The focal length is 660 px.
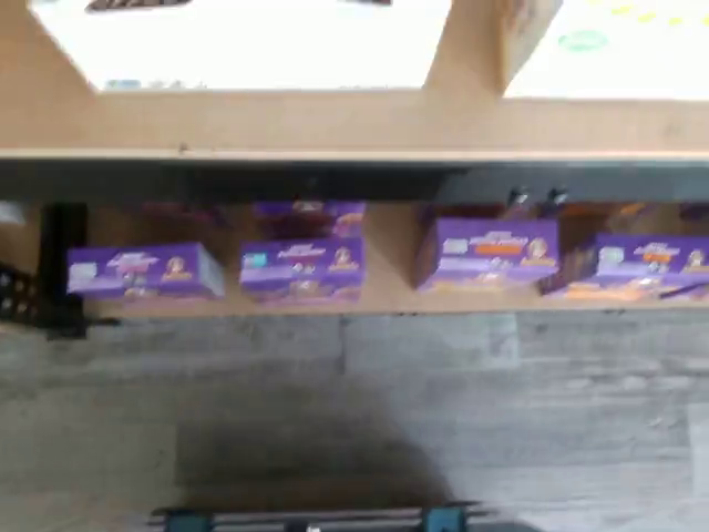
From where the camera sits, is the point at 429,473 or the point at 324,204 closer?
the point at 324,204

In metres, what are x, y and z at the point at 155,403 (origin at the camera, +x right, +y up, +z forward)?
(-0.305, -0.184, 0.982)

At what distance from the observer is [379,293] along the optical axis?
0.951 meters

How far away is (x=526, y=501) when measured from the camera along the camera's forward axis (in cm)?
97.8

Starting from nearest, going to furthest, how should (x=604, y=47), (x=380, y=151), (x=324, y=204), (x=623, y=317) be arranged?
(x=604, y=47) < (x=380, y=151) < (x=324, y=204) < (x=623, y=317)

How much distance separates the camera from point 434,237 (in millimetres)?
769

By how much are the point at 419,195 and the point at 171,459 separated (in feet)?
2.482

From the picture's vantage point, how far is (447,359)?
1.005m

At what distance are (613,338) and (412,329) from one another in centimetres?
30.5

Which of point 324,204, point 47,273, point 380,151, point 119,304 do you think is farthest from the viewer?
point 119,304

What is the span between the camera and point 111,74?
275mm

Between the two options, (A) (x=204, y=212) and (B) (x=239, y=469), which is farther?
(B) (x=239, y=469)

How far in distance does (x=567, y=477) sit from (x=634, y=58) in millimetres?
838

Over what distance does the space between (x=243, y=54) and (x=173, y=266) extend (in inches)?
19.60

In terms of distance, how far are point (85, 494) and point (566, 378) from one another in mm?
720

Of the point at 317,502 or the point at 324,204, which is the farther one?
the point at 317,502

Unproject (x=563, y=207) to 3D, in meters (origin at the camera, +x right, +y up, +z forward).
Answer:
(0.268, 0.095, 0.902)

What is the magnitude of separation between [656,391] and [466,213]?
430 mm

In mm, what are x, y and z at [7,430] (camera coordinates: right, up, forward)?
(-513, -219, 967)

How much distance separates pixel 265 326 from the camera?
100.5 cm

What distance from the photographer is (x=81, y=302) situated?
0.916 meters

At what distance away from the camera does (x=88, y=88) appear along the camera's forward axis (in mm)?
292

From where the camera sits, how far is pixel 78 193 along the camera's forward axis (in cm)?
33.6
